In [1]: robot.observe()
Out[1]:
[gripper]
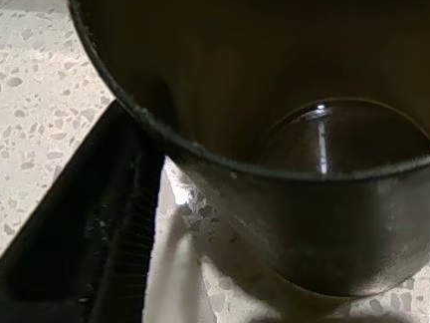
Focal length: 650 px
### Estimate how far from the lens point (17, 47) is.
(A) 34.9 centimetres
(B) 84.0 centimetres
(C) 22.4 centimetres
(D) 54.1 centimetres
(C) 22.4 centimetres

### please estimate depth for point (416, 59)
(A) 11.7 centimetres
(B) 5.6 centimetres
(A) 11.7 centimetres

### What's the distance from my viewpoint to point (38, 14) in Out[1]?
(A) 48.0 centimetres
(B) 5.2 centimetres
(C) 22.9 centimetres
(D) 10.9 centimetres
(C) 22.9 centimetres

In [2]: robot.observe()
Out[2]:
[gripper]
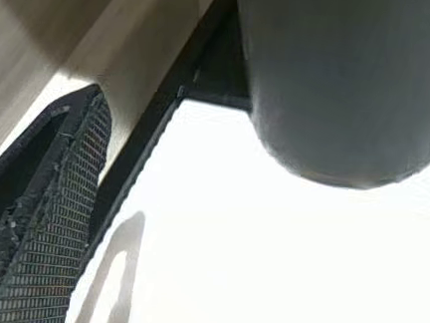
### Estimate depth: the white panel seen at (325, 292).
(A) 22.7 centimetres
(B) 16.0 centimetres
(B) 16.0 centimetres

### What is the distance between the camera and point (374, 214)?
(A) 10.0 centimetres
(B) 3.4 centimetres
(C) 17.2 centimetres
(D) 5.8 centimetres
(C) 17.2 centimetres

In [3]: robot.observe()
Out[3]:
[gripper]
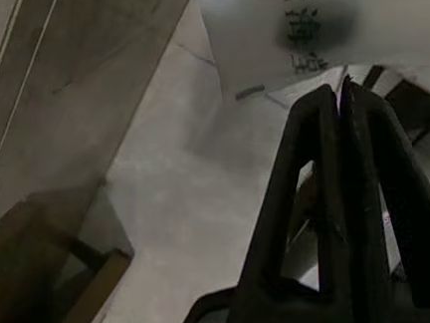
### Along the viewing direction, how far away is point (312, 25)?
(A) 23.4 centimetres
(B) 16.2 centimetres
(B) 16.2 centimetres

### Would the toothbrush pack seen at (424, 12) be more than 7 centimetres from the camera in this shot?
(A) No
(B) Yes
(B) Yes

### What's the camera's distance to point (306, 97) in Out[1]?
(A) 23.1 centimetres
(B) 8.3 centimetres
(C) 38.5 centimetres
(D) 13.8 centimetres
(D) 13.8 centimetres

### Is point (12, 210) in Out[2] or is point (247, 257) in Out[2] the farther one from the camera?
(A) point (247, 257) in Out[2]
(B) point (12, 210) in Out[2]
(A) point (247, 257) in Out[2]

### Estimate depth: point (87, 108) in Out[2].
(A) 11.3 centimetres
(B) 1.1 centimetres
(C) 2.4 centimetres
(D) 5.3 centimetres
(A) 11.3 centimetres

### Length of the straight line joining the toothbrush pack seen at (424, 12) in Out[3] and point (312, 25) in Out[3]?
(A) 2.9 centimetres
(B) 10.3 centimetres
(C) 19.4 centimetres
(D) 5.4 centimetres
(A) 2.9 centimetres

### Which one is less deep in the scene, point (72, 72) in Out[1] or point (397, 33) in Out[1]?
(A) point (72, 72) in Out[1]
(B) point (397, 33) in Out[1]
(B) point (397, 33) in Out[1]

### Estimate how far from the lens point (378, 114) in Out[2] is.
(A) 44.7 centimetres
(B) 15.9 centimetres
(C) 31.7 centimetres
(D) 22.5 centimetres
(B) 15.9 centimetres

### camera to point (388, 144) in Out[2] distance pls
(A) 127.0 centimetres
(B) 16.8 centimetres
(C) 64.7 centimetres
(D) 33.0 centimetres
(B) 16.8 centimetres

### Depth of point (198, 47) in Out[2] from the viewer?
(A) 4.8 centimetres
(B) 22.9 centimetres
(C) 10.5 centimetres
(B) 22.9 centimetres

